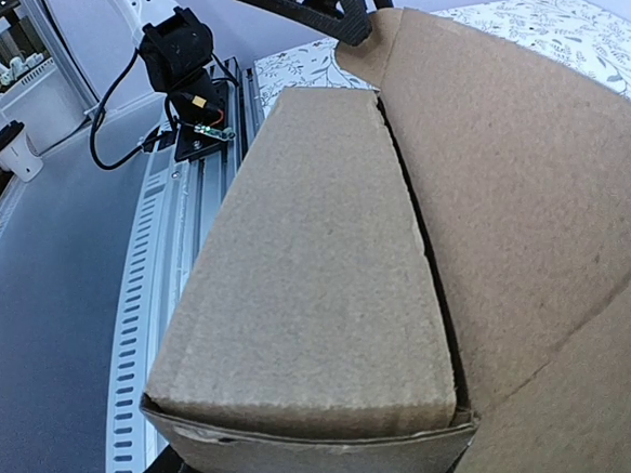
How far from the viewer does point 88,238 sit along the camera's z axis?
0.387m

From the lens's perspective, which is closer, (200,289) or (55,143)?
(200,289)

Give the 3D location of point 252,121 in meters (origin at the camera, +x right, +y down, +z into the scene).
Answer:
(-0.080, -0.146, 0.450)

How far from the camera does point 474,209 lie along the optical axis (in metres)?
0.072

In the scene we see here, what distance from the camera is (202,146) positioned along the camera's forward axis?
423 millimetres

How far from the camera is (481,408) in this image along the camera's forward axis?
0.051 meters

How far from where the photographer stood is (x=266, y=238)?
7.9 centimetres

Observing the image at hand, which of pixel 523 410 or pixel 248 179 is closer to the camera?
pixel 523 410

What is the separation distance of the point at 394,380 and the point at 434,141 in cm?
7.0

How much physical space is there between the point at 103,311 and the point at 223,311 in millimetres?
310

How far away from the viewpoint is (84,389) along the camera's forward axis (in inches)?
10.02

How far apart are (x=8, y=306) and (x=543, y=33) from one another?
0.870m

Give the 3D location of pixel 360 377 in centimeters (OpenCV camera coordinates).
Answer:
(0.7, 2.1, 5.3)

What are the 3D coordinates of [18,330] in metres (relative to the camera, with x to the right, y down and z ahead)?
(-0.340, 0.111, 0.320)

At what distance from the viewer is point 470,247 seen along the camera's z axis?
70 millimetres

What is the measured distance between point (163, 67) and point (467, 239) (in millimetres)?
425

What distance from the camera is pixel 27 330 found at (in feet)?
1.039

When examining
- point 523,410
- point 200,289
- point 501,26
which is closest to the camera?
point 523,410

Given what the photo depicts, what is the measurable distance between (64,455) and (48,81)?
0.650 meters

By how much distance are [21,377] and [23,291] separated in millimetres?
132

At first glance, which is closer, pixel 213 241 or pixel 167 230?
pixel 213 241

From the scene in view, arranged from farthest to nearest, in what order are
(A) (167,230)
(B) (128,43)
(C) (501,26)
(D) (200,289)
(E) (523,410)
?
1. (B) (128,43)
2. (C) (501,26)
3. (A) (167,230)
4. (D) (200,289)
5. (E) (523,410)

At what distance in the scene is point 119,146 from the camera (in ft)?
1.714
